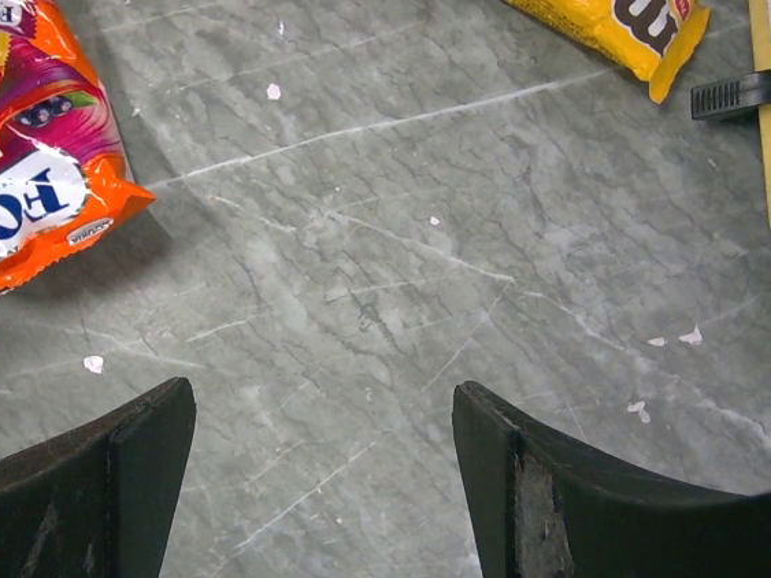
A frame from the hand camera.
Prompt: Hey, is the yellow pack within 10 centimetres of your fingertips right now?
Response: Nope.

